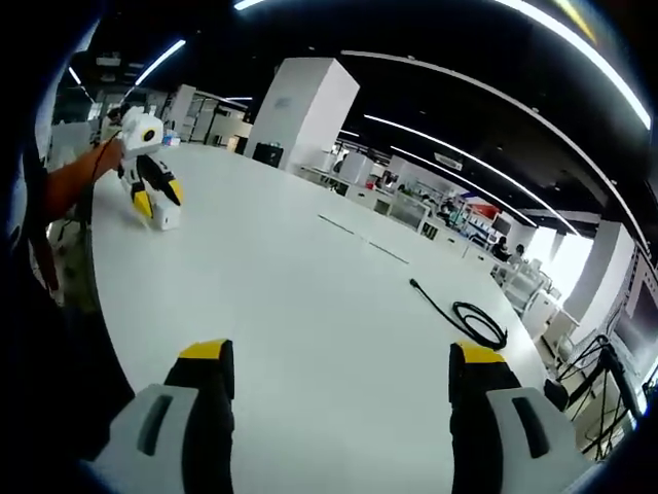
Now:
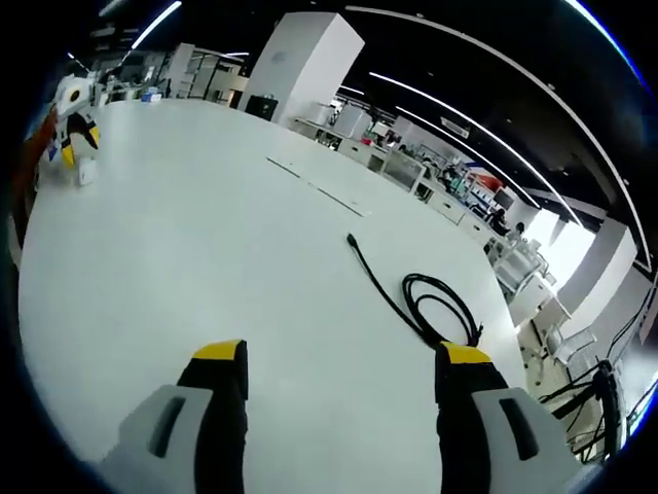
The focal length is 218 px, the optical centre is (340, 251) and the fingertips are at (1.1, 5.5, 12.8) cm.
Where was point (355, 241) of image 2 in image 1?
[417, 283]
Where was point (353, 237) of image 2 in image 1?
[414, 280]
